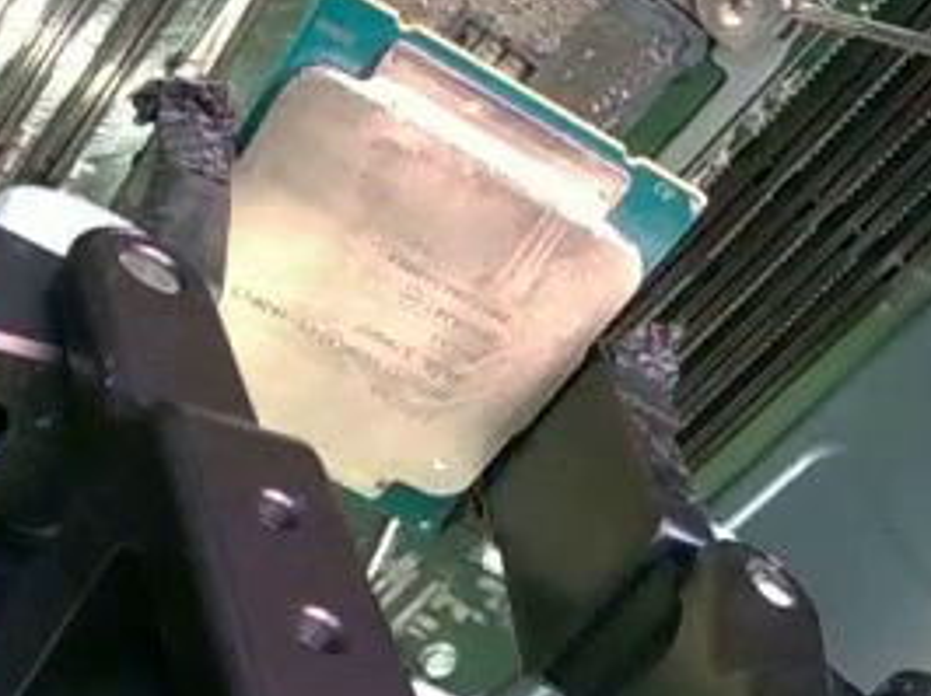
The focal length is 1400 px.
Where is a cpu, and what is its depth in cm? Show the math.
Pixel: (449, 281)
Opposite edges: (236, 165), (572, 366)
Apparent size = √((572 − 236)² + (366 − 165)²) = 392 px
Real size ≈ 4.2 cm
Distance = focal length × real size ÷ apparent size = 1400 × 4.2 ÷ 392 = 15.0 cm
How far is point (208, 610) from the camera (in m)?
0.075
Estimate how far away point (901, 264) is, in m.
0.232
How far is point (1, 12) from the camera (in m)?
0.210
